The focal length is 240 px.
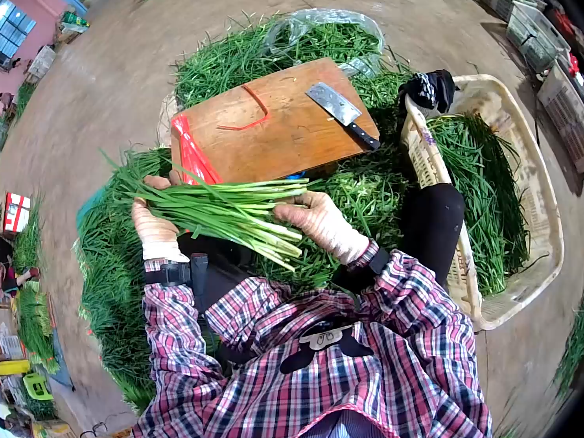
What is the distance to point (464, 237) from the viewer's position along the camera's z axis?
440 mm

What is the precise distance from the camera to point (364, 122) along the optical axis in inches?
23.24

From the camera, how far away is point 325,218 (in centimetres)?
33.2

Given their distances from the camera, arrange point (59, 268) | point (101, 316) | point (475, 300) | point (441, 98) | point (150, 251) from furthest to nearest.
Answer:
point (59, 268), point (101, 316), point (441, 98), point (475, 300), point (150, 251)

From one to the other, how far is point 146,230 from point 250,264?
0.491 m

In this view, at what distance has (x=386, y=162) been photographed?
77.0 cm

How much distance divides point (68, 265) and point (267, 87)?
1.553 metres

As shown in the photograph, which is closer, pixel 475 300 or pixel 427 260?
pixel 427 260

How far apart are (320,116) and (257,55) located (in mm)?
547

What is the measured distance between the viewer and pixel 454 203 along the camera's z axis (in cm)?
36.8

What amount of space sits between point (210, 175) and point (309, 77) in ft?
1.394

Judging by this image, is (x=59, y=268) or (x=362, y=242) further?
(x=59, y=268)

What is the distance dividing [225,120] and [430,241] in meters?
0.631

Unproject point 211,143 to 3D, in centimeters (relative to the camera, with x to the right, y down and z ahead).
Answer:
(-23.3, -22.0, 65.4)

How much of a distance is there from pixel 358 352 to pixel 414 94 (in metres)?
0.589

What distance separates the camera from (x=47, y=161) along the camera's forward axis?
123.1cm

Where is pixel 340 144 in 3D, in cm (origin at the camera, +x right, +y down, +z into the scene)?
(12.9, -18.9, 59.7)

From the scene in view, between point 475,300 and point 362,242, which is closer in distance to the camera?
point 362,242

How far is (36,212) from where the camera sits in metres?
1.138

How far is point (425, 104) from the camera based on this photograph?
0.508 m

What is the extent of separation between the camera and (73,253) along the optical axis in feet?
3.365

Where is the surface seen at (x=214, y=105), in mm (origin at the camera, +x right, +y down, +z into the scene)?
(-243, -368, 688)

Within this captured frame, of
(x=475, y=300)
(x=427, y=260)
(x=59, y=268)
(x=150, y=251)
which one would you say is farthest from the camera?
(x=59, y=268)
